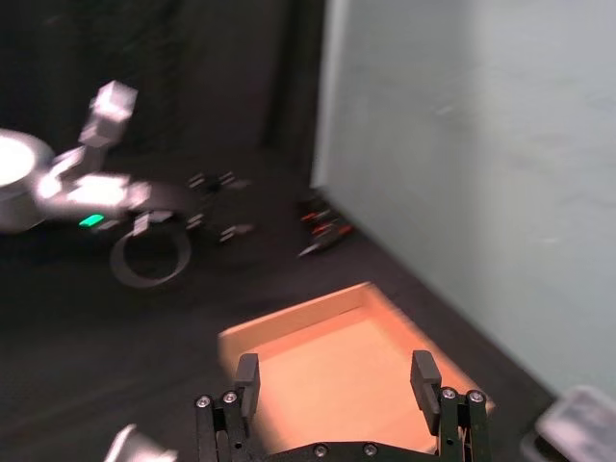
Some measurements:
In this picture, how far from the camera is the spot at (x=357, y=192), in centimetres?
Depth: 114.5cm.

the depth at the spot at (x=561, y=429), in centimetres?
Its depth is about 35.3cm.

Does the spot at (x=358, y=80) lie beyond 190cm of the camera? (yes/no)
No.

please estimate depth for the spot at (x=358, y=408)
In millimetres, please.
394mm from the camera.

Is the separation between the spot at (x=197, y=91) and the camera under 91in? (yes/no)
Yes.

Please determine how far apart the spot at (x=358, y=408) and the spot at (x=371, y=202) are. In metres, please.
It comes to 0.765m.

